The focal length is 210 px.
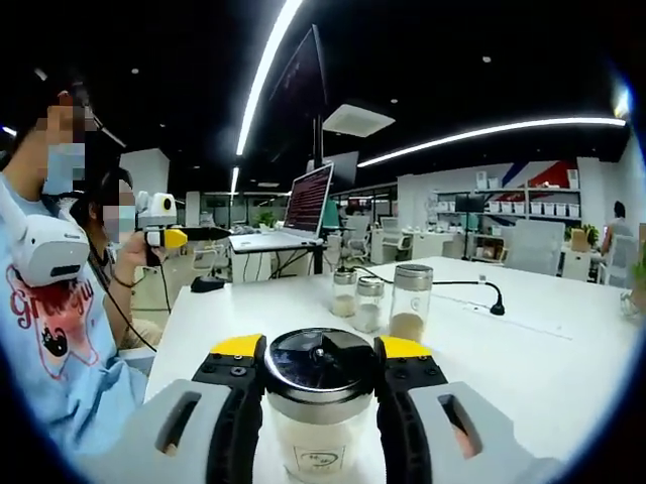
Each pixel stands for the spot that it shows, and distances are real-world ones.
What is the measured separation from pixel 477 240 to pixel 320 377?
566.5 centimetres

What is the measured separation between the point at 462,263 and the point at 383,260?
10.361 ft

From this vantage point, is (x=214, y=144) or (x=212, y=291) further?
(x=214, y=144)

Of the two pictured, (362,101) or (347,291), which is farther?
(362,101)

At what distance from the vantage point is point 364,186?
17.773 feet

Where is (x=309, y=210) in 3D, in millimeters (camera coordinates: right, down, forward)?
(-41, -107, 727)

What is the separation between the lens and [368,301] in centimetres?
32.9

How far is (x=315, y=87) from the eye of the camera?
1.635ft

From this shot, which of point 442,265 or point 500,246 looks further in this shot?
point 500,246

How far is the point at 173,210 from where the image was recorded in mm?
339

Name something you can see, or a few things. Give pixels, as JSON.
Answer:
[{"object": "white table", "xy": [525, 333]}]

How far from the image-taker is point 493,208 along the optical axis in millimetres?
3719

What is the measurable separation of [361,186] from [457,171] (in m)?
2.608

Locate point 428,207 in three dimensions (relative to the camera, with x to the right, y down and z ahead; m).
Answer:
(2.758, -0.882, 4.948)

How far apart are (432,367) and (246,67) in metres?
2.776

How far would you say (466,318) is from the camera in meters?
0.341

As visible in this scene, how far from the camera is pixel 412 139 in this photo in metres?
3.750

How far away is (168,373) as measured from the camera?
0.177 m
